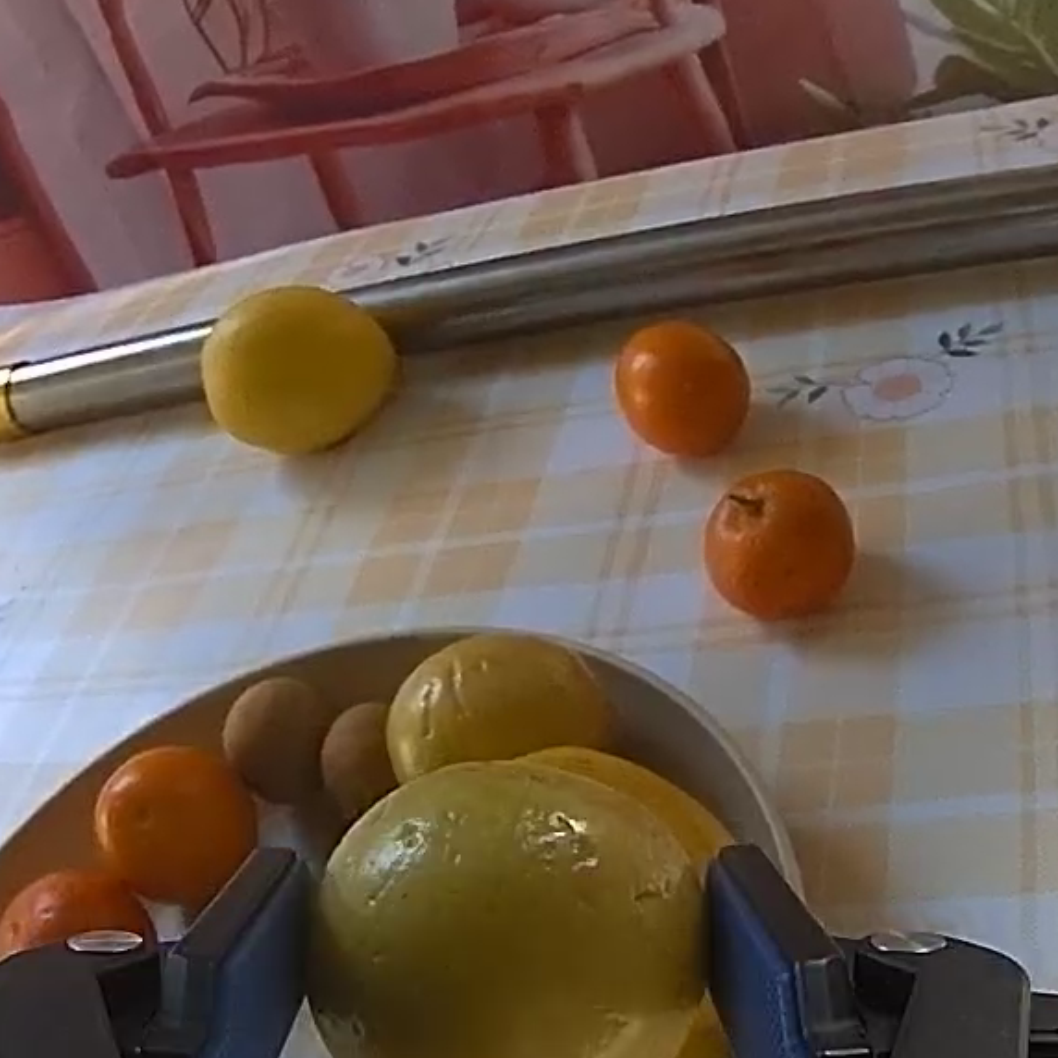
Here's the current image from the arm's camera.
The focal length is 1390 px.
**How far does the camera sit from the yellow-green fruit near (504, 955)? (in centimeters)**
about 11.8 centimeters

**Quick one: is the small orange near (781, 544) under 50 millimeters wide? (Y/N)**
Y

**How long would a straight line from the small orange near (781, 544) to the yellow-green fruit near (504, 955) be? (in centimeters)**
about 20.2 centimeters

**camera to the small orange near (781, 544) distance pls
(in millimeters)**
about 307 millimeters

